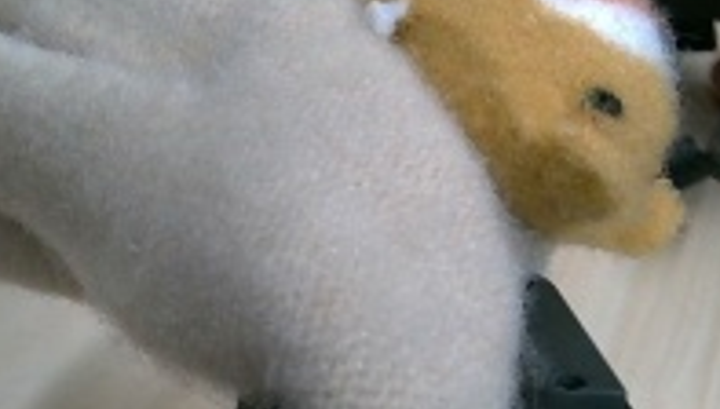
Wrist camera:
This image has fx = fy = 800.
Input: How much distance separates the camera from the cream glove seen at (305, 261)? Report lengths in centimetres.
Output: 7.6 cm.
Input: Calculate the distance from the spot at (137, 242) to the cream glove seen at (305, 261). Report lengths in centimetres.
Output: 1.9 cm.
Input: Does the spot at (465, 239) fall at a range of less than 5 cm from the camera? Answer yes or no.
Output: No.
Input: How far away does the spot at (137, 242) sit from the point where this was shot? Report lengths in centimetres.
Output: 8.3 cm.
Input: Find the depth of the spot at (330, 67). Report lengths in centimetres.
Output: 8.5 cm.
